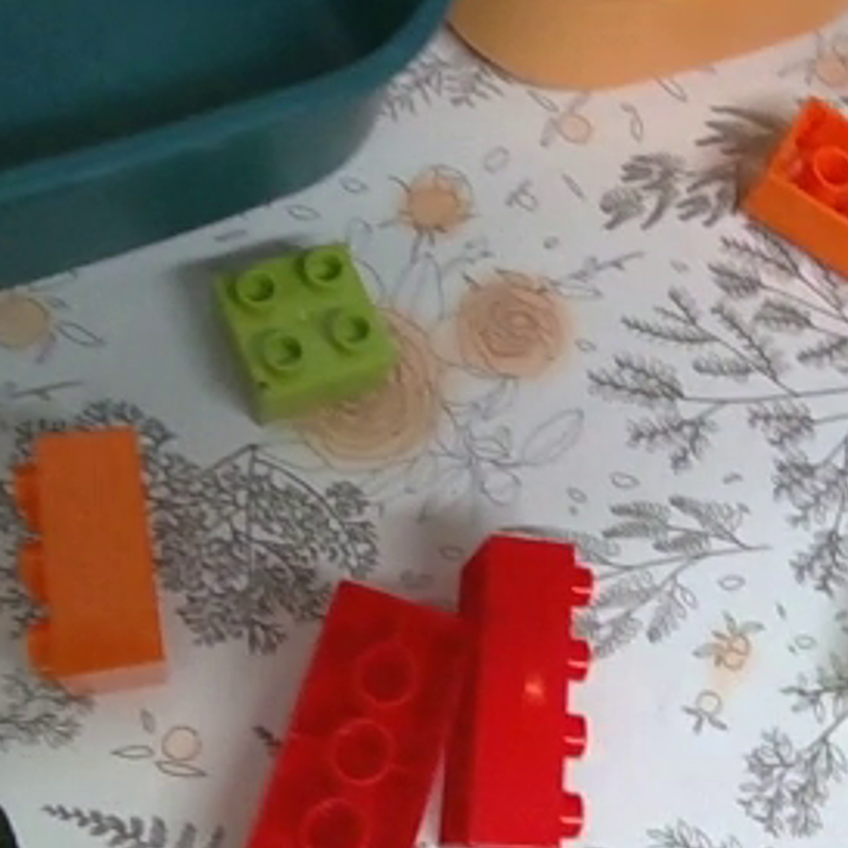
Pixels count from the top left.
**Question:** How much jaw opening does the lime green lego at (315, 343) require?
**Answer:** 1.2 inches

**Question:** Pick the farther one: the orange lego at (846, 197) or the lime green lego at (315, 343).
**Answer:** The orange lego

**Question:** dist the lime green lego at (315, 343) to the orange lego at (846, 197)?
**Answer:** 6.0 inches

